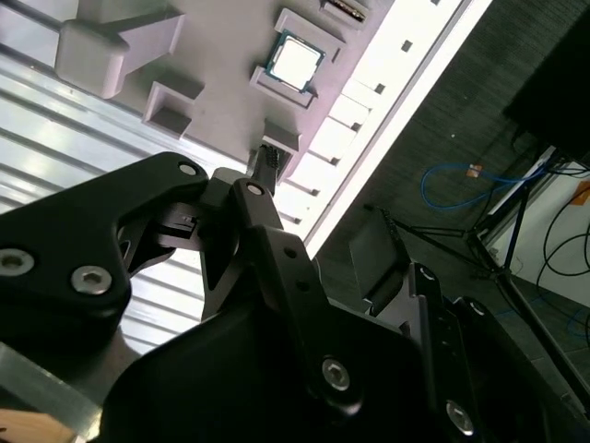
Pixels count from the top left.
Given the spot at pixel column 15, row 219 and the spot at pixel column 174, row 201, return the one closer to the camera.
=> The spot at pixel column 15, row 219.
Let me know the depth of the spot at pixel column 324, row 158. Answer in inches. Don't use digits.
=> Fourteen inches.
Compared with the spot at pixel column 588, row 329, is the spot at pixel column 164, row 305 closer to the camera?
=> Yes.
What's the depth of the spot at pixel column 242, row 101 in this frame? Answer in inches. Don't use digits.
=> Thirteen inches.
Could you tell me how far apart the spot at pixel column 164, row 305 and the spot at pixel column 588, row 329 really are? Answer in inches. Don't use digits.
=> Eighty-one inches.
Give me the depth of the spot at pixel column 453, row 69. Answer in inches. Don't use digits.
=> Forty-four inches.
